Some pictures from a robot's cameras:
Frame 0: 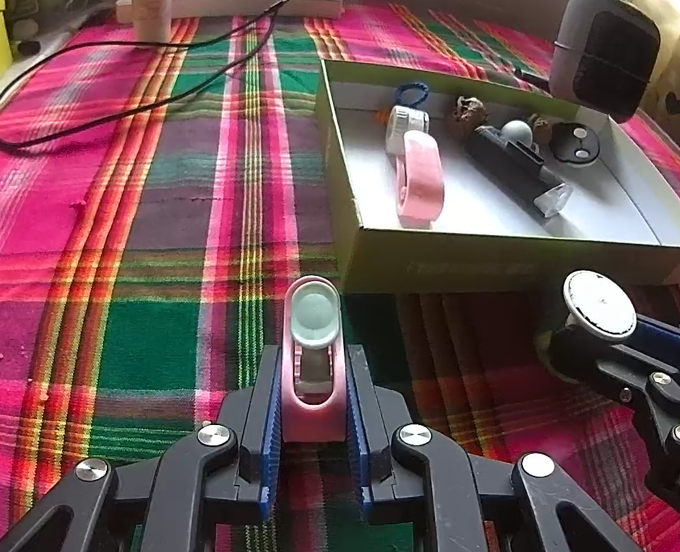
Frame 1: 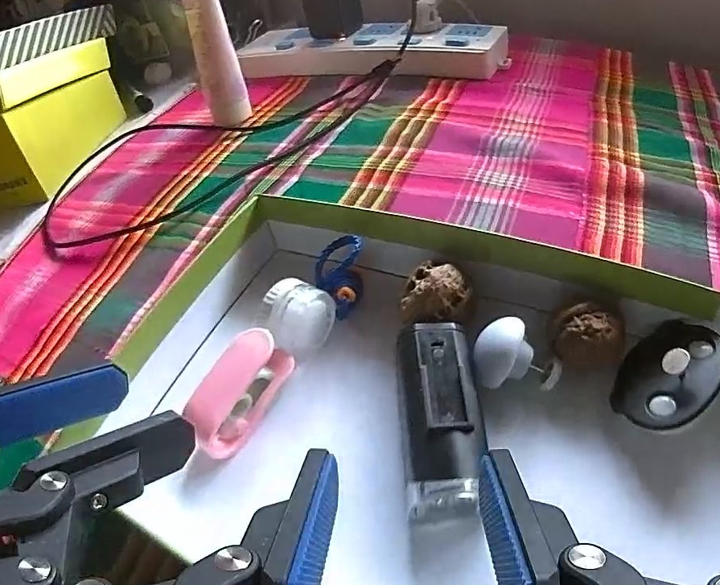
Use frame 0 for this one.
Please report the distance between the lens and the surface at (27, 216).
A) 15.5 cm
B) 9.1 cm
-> A
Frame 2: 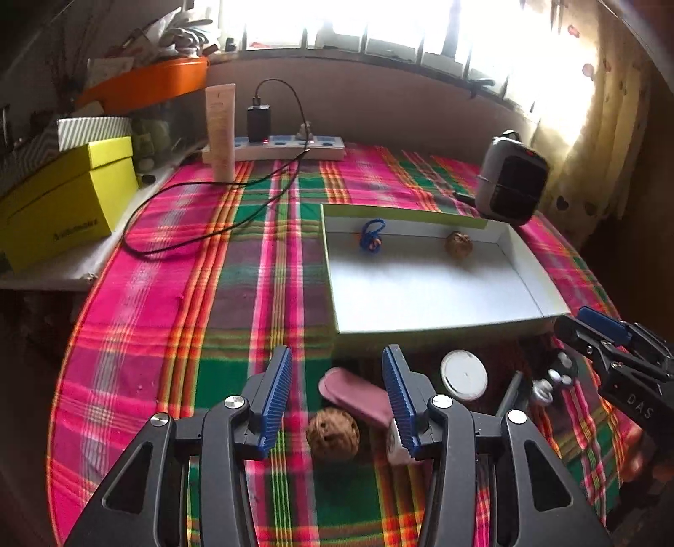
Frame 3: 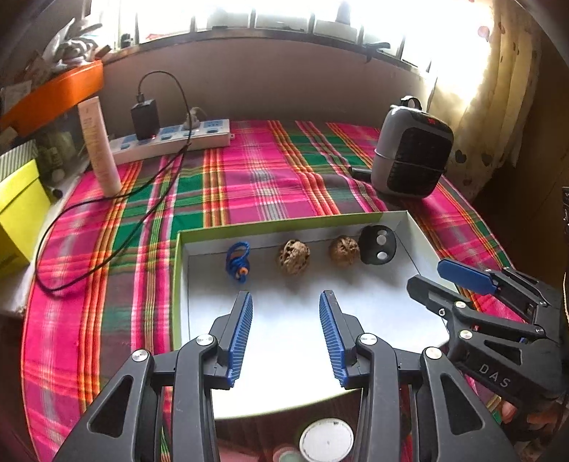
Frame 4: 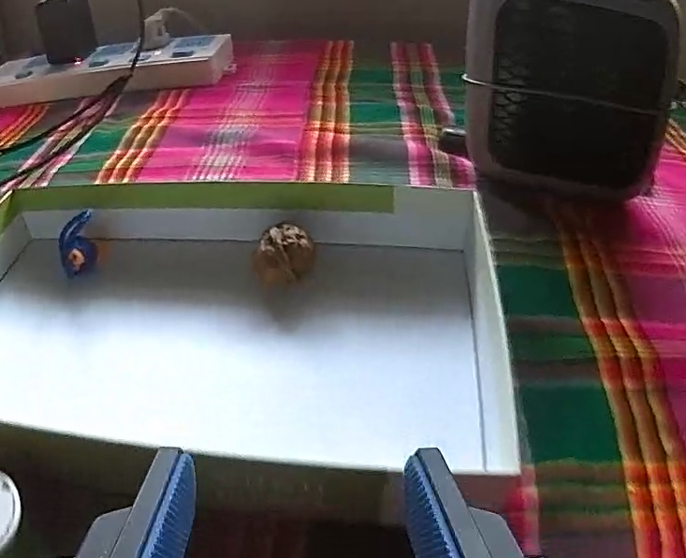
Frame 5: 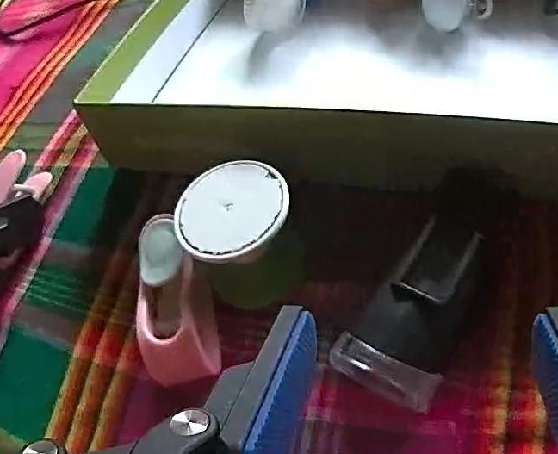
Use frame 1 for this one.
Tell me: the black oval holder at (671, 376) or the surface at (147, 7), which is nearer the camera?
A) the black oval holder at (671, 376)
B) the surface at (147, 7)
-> A
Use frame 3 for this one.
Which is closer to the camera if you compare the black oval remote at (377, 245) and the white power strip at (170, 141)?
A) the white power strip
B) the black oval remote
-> B
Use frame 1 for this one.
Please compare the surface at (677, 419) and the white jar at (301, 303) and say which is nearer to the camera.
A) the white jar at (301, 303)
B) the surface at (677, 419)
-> B
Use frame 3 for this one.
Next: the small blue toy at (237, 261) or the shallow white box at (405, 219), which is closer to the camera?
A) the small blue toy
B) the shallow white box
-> A
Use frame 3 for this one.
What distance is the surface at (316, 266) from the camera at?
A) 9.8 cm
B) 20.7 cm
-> B
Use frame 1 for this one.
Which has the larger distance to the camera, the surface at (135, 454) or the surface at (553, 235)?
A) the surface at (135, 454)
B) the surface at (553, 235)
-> B
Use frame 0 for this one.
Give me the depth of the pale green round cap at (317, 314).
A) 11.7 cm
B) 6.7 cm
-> A
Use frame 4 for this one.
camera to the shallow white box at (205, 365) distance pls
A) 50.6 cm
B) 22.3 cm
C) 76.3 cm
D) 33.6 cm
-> B
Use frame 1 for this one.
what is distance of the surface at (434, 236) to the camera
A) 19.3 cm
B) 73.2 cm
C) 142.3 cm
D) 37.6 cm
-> A
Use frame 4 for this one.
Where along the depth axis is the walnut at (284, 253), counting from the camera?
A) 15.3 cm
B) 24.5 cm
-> B
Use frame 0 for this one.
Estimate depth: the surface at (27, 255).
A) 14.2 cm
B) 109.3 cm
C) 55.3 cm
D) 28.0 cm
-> A
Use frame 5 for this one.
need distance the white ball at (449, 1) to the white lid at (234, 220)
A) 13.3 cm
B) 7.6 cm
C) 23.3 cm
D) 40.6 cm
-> A
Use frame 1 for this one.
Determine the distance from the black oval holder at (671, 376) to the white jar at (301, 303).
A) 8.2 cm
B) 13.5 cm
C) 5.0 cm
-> B
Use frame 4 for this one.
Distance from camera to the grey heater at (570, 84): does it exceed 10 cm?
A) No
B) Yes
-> B
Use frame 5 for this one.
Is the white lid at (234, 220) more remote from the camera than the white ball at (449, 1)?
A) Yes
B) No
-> B
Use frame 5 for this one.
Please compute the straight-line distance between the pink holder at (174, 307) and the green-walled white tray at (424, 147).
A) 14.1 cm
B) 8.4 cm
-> B
